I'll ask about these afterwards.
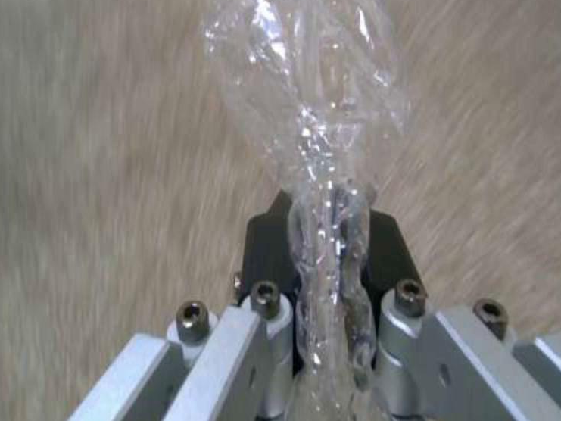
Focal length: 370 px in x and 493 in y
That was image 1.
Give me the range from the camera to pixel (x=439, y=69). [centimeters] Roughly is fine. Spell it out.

Twenty-five centimetres

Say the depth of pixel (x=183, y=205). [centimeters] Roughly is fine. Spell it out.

Twenty centimetres

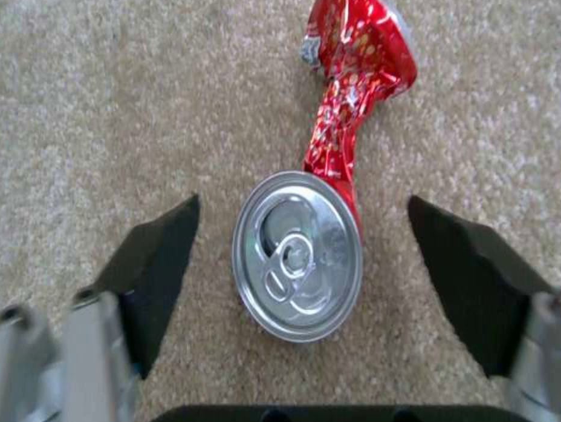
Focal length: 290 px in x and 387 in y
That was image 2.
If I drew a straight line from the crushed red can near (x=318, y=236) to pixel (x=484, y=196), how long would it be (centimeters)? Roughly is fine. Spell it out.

Nine centimetres

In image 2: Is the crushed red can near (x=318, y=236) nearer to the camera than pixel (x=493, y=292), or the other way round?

Pixel (x=493, y=292)

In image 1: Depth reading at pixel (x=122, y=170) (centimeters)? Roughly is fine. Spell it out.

Twenty centimetres

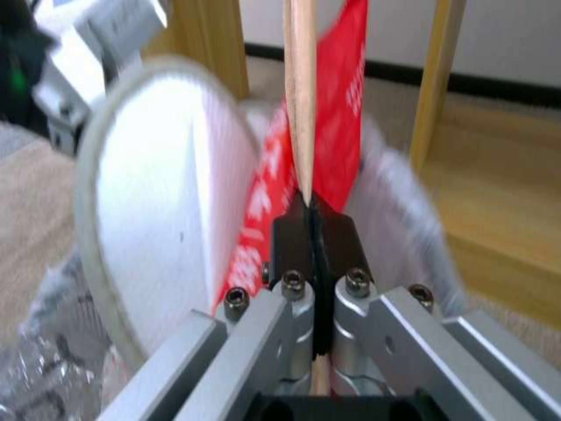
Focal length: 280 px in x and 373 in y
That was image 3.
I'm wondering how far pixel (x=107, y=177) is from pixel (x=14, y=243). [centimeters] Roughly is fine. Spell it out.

Ninety-three centimetres

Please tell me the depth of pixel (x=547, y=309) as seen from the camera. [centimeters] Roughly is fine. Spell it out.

Forty-three centimetres

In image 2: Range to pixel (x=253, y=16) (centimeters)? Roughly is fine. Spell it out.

Nineteen centimetres

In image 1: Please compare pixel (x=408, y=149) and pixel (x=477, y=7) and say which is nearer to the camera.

Pixel (x=408, y=149)

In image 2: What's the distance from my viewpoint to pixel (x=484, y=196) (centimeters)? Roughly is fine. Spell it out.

Fourteen centimetres

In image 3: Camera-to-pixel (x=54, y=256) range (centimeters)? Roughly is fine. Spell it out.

Seventy centimetres

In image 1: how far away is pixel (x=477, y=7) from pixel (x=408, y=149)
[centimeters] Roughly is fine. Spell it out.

Eleven centimetres

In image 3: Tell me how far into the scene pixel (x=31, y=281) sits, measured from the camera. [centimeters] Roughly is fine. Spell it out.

Sixty-six centimetres

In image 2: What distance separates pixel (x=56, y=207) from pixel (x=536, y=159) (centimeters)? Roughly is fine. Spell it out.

Twenty-six centimetres

